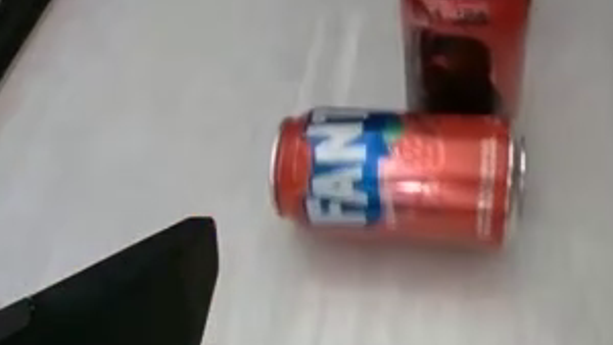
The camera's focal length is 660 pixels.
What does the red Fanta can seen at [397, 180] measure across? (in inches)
2.3 in

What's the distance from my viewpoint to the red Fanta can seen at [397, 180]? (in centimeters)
31.1 cm

